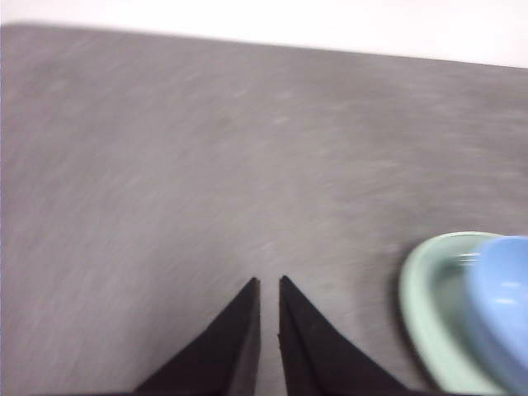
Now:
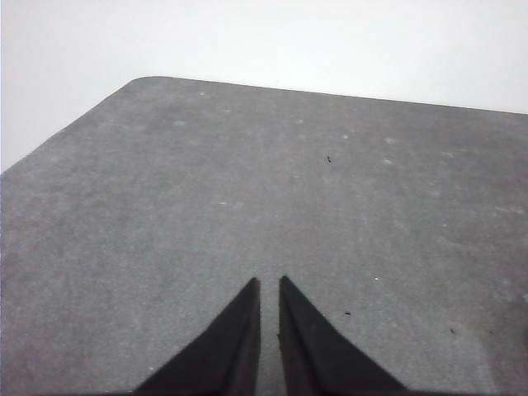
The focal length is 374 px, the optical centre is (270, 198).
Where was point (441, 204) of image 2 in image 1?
[327, 163]
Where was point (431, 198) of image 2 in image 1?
[318, 158]
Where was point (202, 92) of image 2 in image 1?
[79, 43]
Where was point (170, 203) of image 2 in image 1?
[55, 192]
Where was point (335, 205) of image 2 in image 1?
[231, 175]
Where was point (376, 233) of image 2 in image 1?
[269, 201]
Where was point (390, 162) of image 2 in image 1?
[283, 121]
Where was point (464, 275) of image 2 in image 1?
[343, 234]
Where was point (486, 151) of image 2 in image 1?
[369, 101]
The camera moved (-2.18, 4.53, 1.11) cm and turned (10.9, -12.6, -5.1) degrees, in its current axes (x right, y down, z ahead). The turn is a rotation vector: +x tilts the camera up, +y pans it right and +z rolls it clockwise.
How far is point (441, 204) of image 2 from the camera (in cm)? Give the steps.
Same point in image 1: (327, 163)
Lens distortion: small
Corrected for the turn = (327, 163) rotated by (-10.9, 12.6, 5.1) degrees = (416, 244)
Shift in y = 244 − 204 = 40 px
Pixels from centre = 244 − 198 = 46 px
Depth = (focal length × move down − pixels from centre × move ahead) / shift = (374 × 4.53 − 46 × 1.11) / 40 = (1694.22 − 51.06) / 40 = 1643.16 / 40 = 41.1 cm
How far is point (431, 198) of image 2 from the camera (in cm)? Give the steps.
Same point in image 1: (318, 158)
Lens distortion: small
Corrected for the turn = (318, 158) rotated by (-10.9, 12.6, 5.1) degrees = (406, 238)
Shift in y = 238 − 198 = 40 px
Pixels from centre = 238 − 198 = 40 px
Depth = (focal length × move down − pixels from centre × move ahead) / shift = (374 × 4.53 − 40 × 1.11) / 40 = (1694.22 − 44.4) / 40 = 1649.82 / 40 = 41.2 cm
